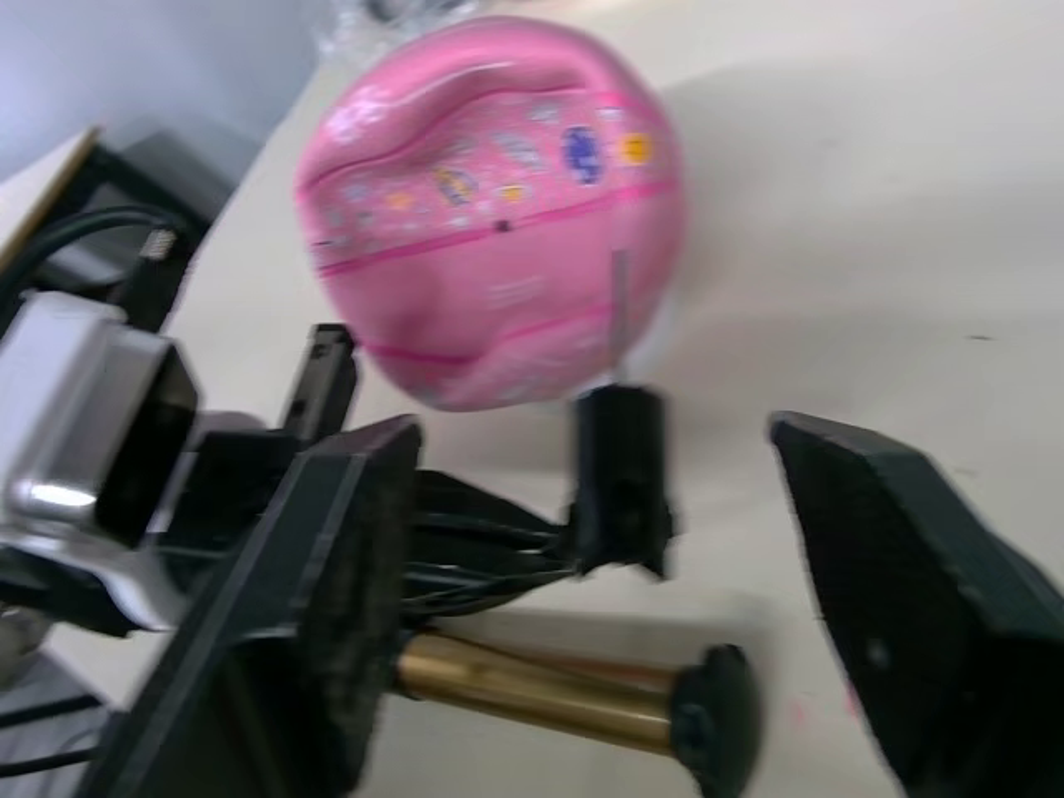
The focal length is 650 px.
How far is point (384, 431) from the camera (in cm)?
9.0
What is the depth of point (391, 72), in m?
0.262
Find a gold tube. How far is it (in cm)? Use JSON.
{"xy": [444, 669], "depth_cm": 25.0}
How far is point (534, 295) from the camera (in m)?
0.283
